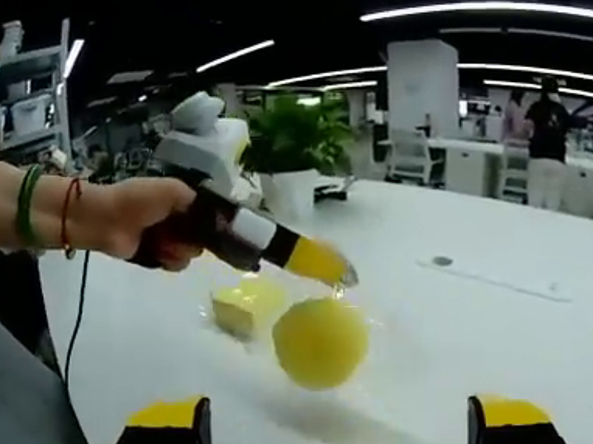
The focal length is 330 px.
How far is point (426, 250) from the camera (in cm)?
64.1
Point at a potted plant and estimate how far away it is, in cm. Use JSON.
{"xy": [300, 138], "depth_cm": 76.0}
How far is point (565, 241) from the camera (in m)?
0.67
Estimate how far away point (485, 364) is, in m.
0.34
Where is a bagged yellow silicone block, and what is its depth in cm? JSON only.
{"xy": [246, 308], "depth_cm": 39.3}
